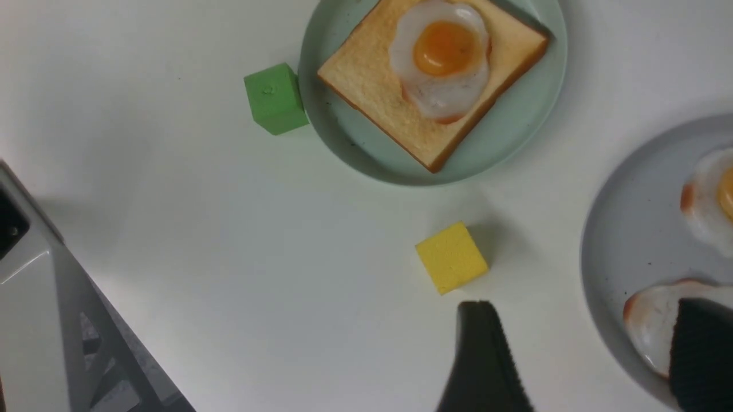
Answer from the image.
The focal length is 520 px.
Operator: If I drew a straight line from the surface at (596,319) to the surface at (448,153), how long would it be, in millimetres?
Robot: Approximately 141 mm.
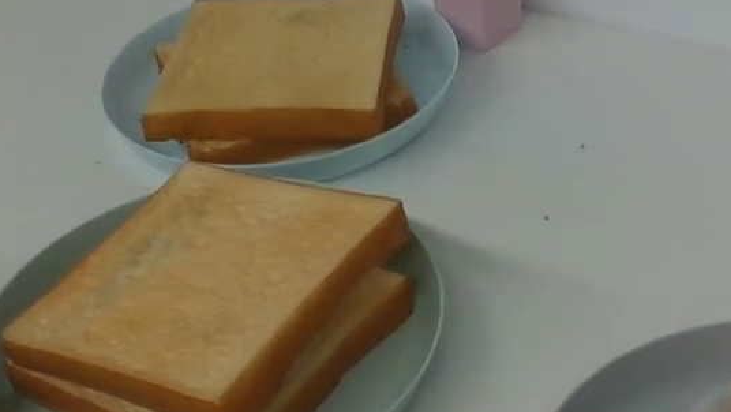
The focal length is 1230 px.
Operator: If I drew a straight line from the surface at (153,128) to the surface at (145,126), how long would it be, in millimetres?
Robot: Approximately 4 mm.
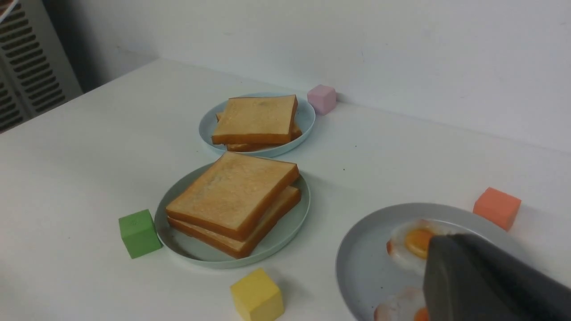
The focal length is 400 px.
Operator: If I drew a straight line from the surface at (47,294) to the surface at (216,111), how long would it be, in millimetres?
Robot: Approximately 367 mm.
